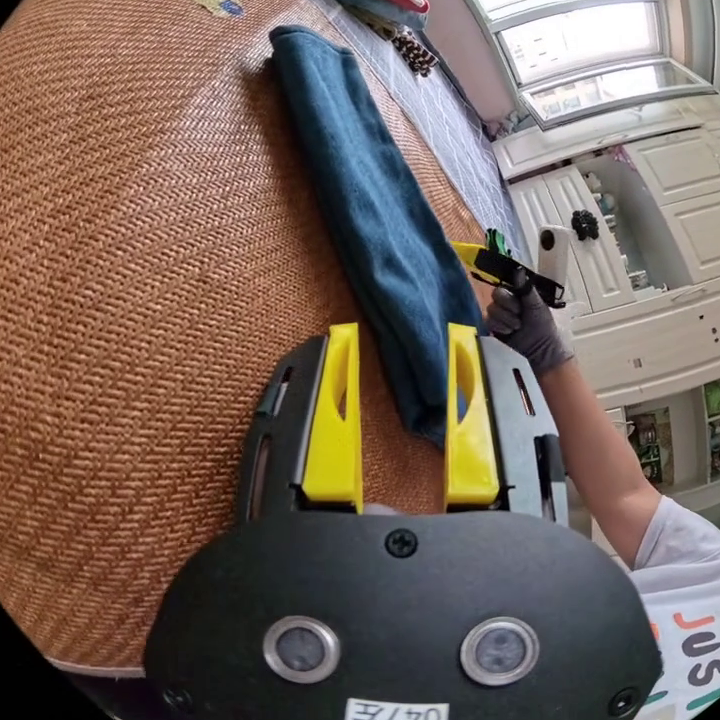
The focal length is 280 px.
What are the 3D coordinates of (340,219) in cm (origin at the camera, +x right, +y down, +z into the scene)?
(-1.7, -10.4, 19.5)

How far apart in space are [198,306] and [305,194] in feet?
0.422

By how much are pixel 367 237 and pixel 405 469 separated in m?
0.202

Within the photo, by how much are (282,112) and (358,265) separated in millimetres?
157

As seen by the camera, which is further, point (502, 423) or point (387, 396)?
point (387, 396)

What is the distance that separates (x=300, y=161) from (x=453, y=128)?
1.270m

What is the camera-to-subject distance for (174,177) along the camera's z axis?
0.116 m

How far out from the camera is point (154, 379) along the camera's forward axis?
4.19 inches

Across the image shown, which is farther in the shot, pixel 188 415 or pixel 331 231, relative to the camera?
pixel 331 231

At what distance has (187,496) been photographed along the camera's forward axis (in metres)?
0.110

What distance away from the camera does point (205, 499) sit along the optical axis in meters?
0.117

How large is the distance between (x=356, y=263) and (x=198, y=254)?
114 mm

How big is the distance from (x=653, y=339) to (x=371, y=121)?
1.869 metres

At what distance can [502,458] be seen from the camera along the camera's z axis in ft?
0.224

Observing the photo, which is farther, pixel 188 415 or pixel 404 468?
pixel 404 468

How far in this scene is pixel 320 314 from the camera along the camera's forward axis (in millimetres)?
195

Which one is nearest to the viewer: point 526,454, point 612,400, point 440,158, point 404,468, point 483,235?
point 526,454

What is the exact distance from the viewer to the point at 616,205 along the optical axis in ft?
4.994

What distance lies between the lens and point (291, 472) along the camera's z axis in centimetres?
7.3

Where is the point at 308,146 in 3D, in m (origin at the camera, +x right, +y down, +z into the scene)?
(-0.047, -0.166, 0.183)

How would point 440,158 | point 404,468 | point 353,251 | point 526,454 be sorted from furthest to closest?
point 440,158, point 404,468, point 353,251, point 526,454

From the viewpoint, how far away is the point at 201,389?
0.404 feet

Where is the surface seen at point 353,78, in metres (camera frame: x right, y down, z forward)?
(-0.024, -0.331, 0.230)
